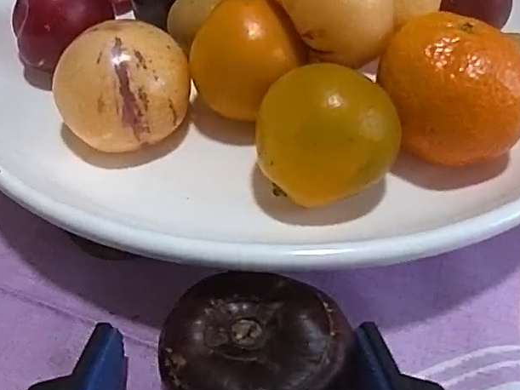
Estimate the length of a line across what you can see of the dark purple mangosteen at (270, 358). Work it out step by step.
True size ~ 4.3 cm
Edge pixels: (157, 349), (352, 365)
Apparent size = sqrt((352 - 157)**2 + (365 - 349)**2) = 196 px
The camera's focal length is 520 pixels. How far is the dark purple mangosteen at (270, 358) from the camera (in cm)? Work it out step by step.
Depth = focal length * true size / apparent size = 520 * 4.3 / 196 = 11.4 cm
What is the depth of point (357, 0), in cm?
13.6
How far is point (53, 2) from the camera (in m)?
0.173
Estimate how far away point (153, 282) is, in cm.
14.7
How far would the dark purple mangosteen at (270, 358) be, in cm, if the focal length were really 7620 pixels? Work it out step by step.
Depth = focal length * true size / apparent size = 7620 * 4.3 / 196 = 167.2 cm
